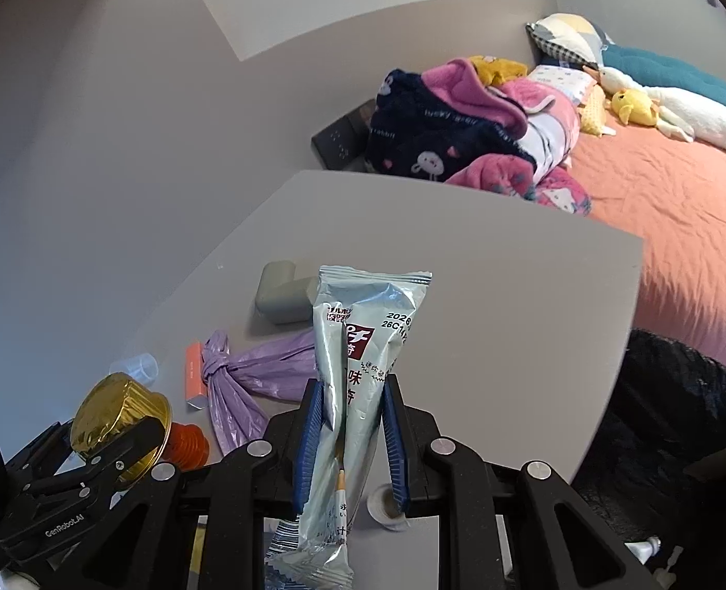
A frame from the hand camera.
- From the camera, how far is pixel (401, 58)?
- About 55.1 cm.
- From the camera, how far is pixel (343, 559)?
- About 7.4 cm.
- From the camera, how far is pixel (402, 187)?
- About 35.8 cm.
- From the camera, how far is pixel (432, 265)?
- About 26.5 cm.
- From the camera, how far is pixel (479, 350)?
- About 20.3 cm.
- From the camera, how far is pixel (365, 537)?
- About 14.8 cm.
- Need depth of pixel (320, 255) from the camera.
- About 33.1 cm.
